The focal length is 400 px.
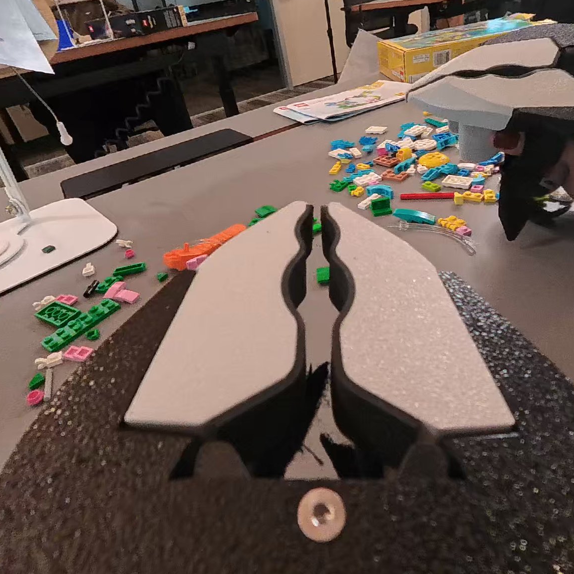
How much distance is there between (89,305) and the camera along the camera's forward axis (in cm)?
31.1

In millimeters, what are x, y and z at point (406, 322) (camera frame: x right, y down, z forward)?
(25, 6, 82)

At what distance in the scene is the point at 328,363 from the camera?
21.9 cm

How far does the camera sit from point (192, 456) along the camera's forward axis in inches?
2.59

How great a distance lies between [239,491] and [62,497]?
0.082ft

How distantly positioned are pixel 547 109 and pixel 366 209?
0.557ft

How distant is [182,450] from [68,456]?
0.054ft

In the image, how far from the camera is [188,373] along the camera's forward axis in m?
0.08

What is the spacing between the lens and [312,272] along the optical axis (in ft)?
0.93

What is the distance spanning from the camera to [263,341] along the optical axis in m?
0.08

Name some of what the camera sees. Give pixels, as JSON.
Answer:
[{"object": "yellow box", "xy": [450, 52]}]

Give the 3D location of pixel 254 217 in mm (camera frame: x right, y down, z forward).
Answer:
(-27, -69, 369)

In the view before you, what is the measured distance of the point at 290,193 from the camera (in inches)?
15.55

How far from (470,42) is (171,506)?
2.494ft

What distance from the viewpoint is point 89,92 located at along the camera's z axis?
1521mm
